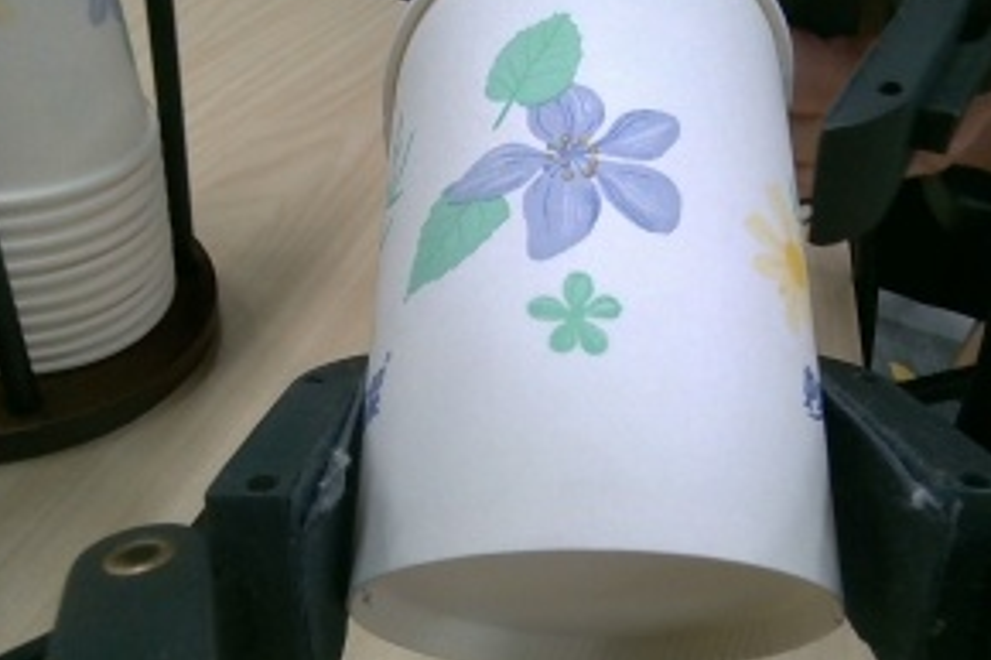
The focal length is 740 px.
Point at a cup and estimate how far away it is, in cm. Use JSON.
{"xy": [596, 521], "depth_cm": 6.1}
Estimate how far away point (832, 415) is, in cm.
8.1
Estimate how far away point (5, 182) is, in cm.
15.1
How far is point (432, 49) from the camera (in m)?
0.088
